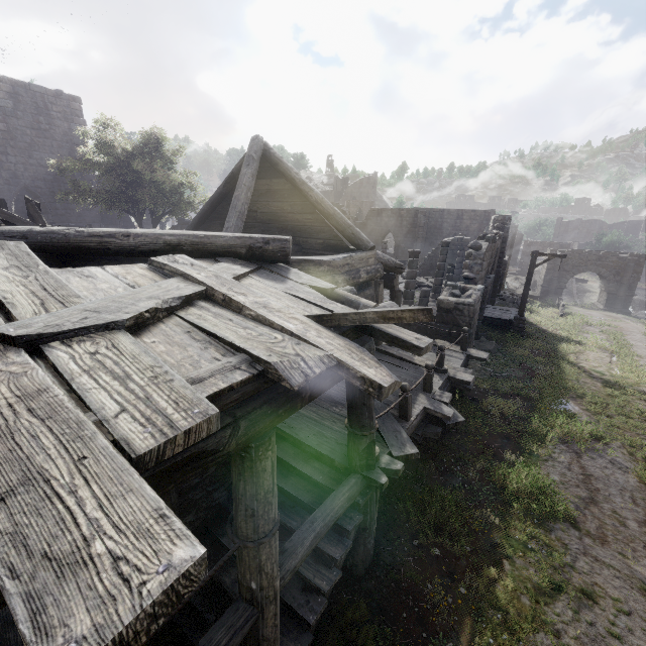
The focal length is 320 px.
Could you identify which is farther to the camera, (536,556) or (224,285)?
(536,556)

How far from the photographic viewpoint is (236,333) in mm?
2689

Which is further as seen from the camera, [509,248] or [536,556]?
[509,248]

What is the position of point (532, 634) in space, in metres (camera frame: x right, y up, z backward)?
(3.16, -4.70, -4.87)

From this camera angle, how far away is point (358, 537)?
17.6ft

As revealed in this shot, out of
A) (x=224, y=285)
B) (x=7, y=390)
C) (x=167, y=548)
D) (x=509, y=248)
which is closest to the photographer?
(x=167, y=548)

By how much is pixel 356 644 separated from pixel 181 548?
17.2ft

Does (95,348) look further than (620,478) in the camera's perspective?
No

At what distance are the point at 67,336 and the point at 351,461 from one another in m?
4.23

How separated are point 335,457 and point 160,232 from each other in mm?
4574

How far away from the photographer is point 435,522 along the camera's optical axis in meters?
6.61

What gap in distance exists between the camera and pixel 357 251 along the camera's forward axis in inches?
348

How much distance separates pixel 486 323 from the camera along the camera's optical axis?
20.2m

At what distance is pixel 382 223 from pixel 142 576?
4494 centimetres

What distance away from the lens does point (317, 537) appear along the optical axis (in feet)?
13.4

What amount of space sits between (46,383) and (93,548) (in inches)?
41.4

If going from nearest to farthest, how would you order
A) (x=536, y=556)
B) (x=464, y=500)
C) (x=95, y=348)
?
1. (x=95, y=348)
2. (x=536, y=556)
3. (x=464, y=500)

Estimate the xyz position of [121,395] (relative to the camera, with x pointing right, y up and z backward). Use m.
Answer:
(-1.13, -0.40, -1.81)

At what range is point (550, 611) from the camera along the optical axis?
5.14m

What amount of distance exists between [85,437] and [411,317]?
2.54 metres

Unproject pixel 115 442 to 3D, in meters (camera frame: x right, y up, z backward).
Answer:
(-1.02, -0.59, -1.59)

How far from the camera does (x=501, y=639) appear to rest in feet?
15.9

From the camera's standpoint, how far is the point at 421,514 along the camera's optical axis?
22.8 feet
